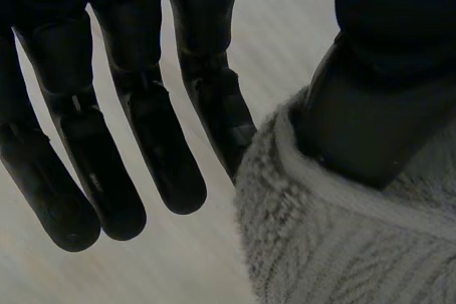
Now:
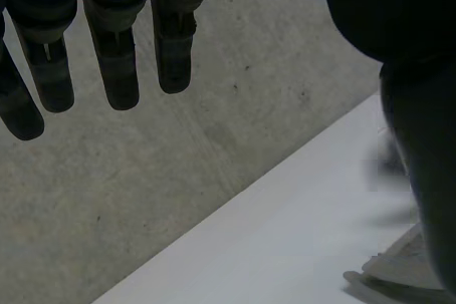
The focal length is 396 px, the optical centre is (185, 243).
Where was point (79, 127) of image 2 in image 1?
[220, 294]
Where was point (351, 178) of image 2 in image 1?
out of view
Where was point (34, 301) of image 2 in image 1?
out of view
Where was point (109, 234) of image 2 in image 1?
out of view
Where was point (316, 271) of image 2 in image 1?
out of view
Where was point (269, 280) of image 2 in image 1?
out of view
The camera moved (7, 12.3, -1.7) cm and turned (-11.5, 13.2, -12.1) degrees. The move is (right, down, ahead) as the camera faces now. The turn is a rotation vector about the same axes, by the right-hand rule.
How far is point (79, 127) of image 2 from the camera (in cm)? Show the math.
Same point in image 1: (220, 294)
Lens distortion: small
With the camera's turn undone = (220, 294) rotated by (11.5, -13.2, 12.1) degrees = (126, 211)
Parallax in y = 211 - 127 = 84 px
Pixels from centre = 211 - 243 = -32 px
Depth = (focal length * move down - pixels from centre * move ahead) / parallax = (396 * 12.3 - (-32) * (-1.7)) / 84 = (4870.8 - 54.4) / 84 = 4816.4 / 84 = 57.3 cm
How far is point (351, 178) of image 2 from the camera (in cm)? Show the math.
Same point in image 1: out of view, so can't triangulate
Estimated depth ≈ 51.5 cm
